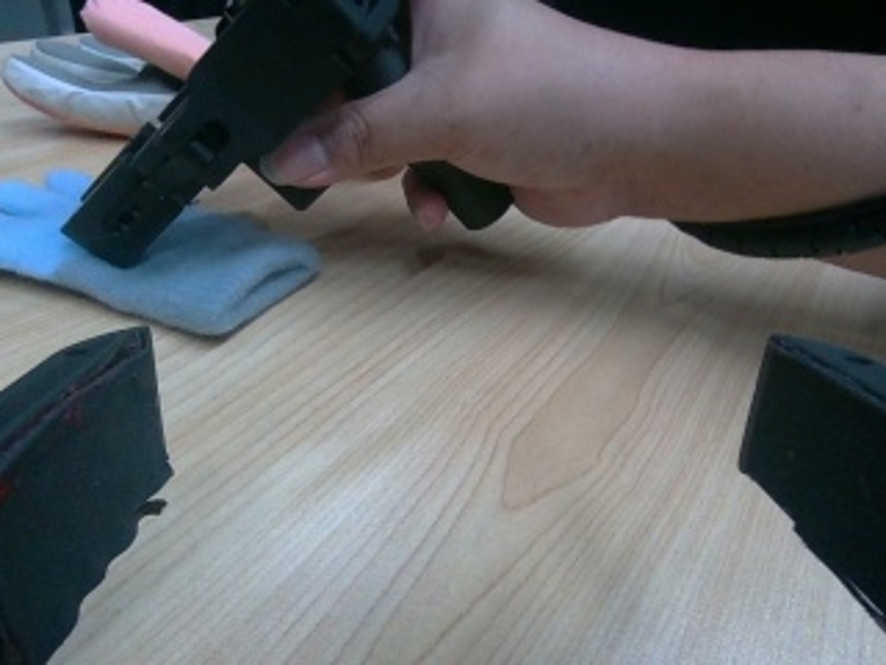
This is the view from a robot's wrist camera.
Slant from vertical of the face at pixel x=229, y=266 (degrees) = 82 degrees
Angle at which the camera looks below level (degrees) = 37 degrees
